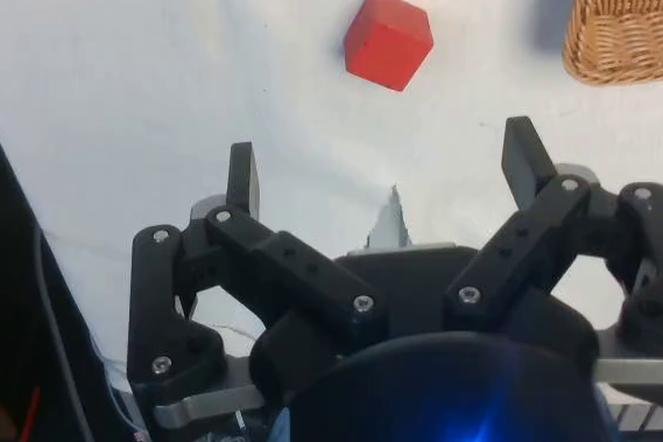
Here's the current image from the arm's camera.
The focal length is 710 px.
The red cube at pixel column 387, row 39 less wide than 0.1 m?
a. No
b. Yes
b

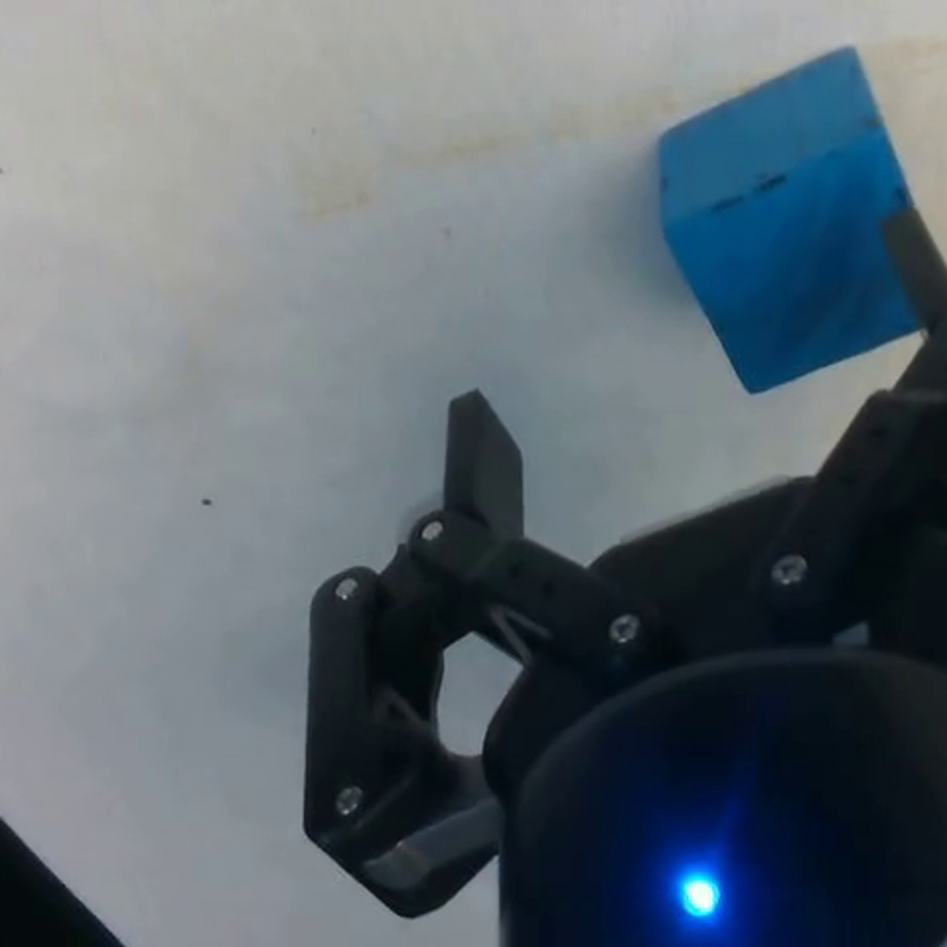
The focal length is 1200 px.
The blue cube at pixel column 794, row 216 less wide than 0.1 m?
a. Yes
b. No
a

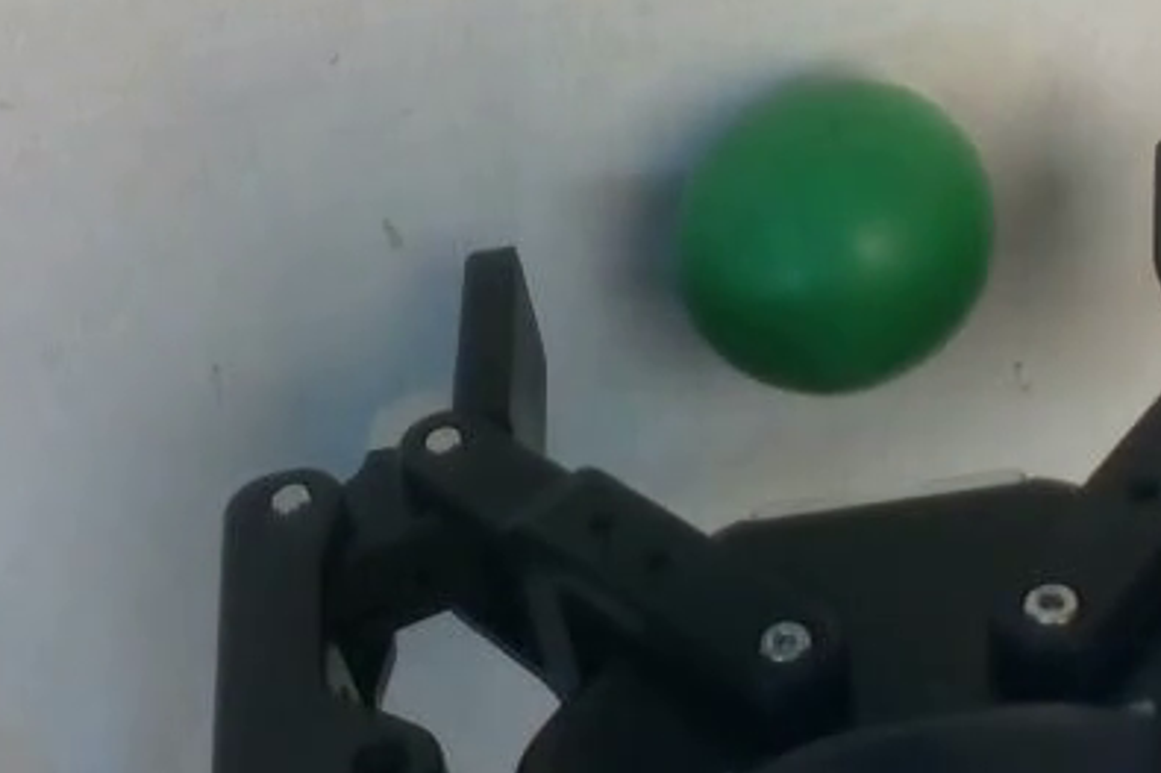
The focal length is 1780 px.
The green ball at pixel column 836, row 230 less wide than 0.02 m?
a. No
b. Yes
a

